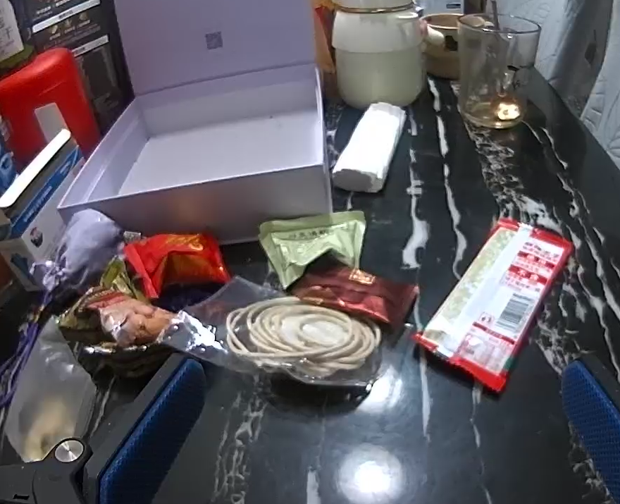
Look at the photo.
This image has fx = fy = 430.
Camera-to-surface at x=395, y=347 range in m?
0.241 m

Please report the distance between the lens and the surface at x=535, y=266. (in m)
0.252 m

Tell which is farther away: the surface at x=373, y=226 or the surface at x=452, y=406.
the surface at x=373, y=226

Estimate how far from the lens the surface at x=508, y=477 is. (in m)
0.172 m

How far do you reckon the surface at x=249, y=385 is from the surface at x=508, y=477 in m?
0.147 m

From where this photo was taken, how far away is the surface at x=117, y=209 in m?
0.305 m

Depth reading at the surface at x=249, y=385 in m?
0.239 m

